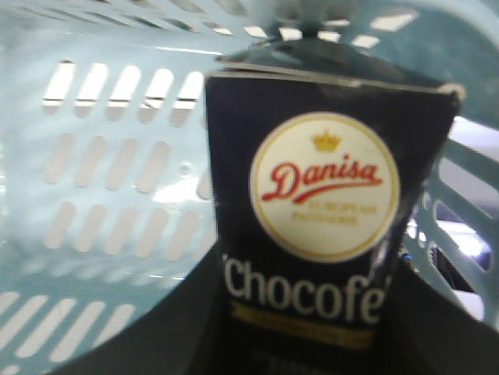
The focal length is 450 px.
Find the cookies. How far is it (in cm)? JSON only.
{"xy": [316, 238], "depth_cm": 7.1}
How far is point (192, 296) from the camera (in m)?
0.08
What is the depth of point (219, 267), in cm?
8.8
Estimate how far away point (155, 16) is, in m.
0.18
